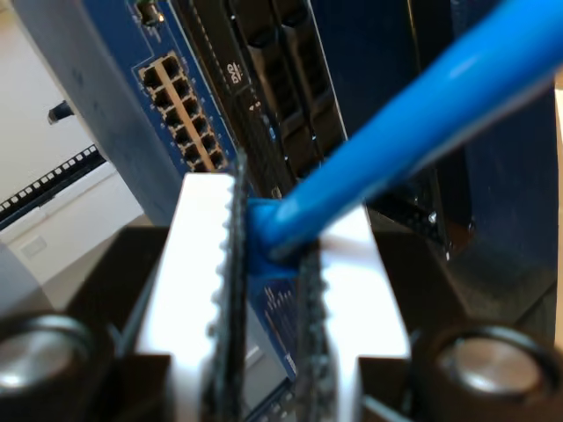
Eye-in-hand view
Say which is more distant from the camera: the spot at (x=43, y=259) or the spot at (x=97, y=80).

spot at (x=43, y=259)

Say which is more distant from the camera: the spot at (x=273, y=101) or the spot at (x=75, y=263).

spot at (x=75, y=263)

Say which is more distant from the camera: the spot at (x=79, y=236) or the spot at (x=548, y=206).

spot at (x=79, y=236)

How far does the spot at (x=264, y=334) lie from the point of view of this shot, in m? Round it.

0.44

